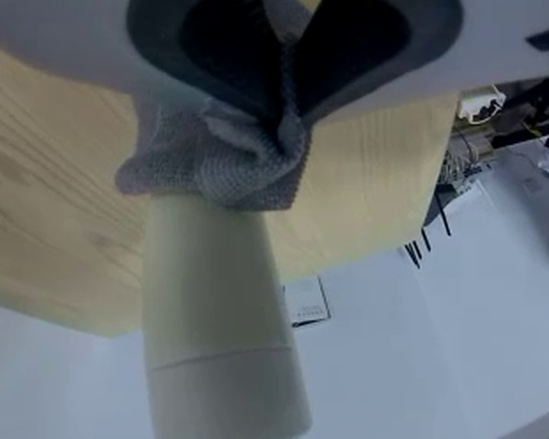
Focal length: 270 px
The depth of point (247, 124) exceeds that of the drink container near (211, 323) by 3 centimetres.
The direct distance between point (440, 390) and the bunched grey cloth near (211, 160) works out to 101 centimetres.
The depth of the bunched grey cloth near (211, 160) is 11 centimetres.
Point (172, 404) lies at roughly 6 centimetres from the camera.
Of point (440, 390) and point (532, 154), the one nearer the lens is point (440, 390).
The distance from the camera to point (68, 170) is 17 centimetres.
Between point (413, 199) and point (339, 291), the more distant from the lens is point (339, 291).
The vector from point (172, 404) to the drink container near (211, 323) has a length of 3 centimetres.
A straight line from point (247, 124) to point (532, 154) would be 183 centimetres long.
